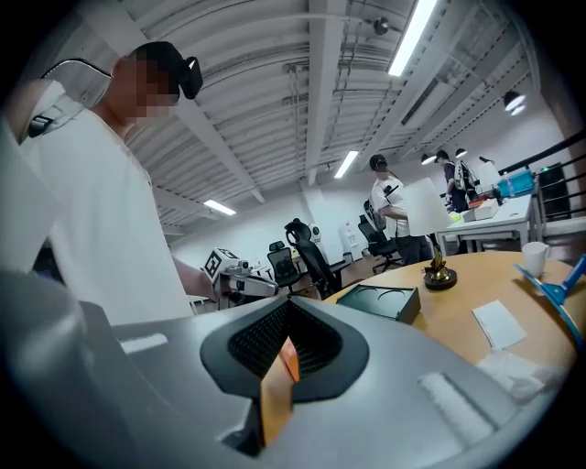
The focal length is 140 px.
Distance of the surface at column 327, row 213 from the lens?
Around 3.98 meters.

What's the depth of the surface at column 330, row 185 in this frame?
About 4.09 meters from the camera.

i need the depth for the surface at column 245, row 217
I'd estimate 4.14 meters.

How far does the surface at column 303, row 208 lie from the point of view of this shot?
The surface at column 303, row 208 sits about 4.17 meters away.

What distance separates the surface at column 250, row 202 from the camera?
The surface at column 250, row 202 sits about 4.18 meters away.

